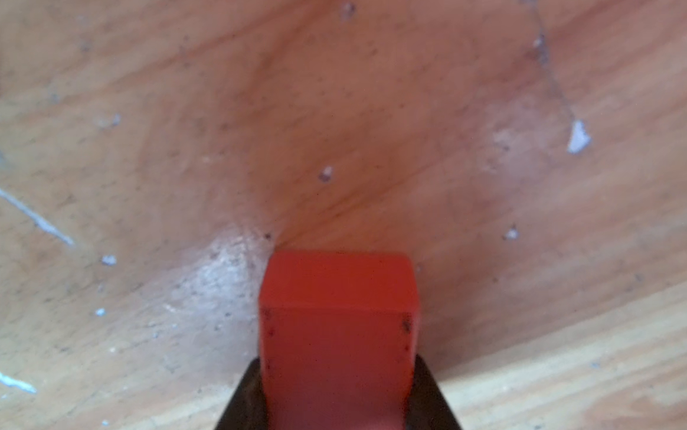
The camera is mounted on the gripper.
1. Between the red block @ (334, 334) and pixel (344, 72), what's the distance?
approximately 0.045 m
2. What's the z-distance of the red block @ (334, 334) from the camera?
approximately 0.077 m
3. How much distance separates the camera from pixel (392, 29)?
approximately 0.066 m
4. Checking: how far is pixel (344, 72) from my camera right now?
approximately 0.069 m
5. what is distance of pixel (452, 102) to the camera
approximately 0.072 m
